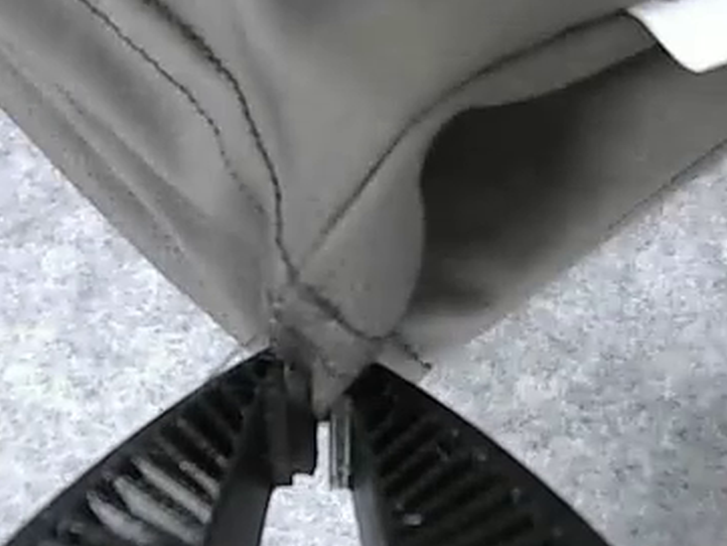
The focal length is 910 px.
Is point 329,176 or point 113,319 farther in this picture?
point 113,319

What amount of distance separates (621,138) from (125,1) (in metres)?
0.071

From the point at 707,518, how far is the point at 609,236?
0.182 ft

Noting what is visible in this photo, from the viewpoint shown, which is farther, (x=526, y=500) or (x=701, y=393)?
(x=701, y=393)

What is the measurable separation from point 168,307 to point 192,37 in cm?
4.7

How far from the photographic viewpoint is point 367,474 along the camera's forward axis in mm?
105

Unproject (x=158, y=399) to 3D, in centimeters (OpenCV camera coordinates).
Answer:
(-3.5, 2.1, 15.7)

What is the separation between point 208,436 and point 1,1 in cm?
6.6

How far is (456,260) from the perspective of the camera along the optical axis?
0.131 meters

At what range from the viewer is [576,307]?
0.478 feet

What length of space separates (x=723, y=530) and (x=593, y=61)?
3.41 inches

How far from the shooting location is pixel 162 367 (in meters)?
0.155

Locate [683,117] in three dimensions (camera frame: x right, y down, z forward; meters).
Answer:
(0.044, -0.021, 0.126)

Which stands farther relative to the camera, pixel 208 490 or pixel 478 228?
pixel 478 228

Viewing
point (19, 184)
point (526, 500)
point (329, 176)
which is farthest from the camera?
point (19, 184)

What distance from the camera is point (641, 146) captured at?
0.127 meters

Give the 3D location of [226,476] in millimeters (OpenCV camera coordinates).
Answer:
(-15, 22, 100)

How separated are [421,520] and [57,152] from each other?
3.15 inches

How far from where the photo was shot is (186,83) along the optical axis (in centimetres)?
12.5

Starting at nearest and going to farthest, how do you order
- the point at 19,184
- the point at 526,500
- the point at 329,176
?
1. the point at 526,500
2. the point at 329,176
3. the point at 19,184

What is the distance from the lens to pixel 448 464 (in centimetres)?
10.3

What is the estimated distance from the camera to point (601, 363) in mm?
149

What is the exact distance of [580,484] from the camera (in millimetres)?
159
